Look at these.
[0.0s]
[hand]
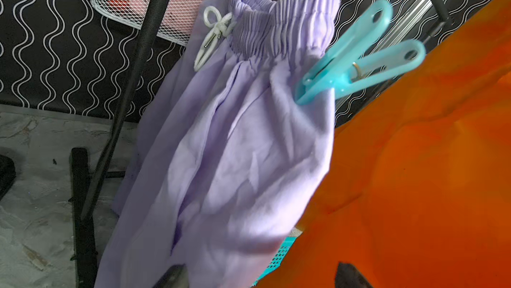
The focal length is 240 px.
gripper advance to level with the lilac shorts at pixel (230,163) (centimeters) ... 6.9
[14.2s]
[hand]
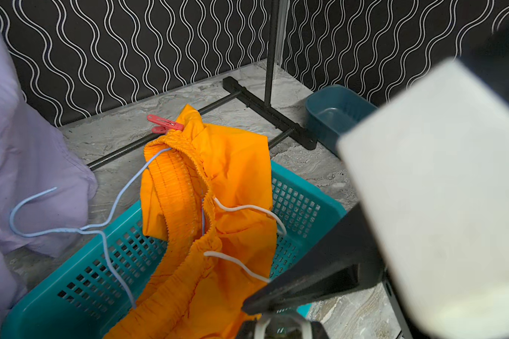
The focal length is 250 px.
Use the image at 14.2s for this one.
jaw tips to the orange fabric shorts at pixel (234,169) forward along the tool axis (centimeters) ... 30.3
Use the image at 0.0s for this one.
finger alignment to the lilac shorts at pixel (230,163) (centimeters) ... 2.2 to the left, 0.9 up
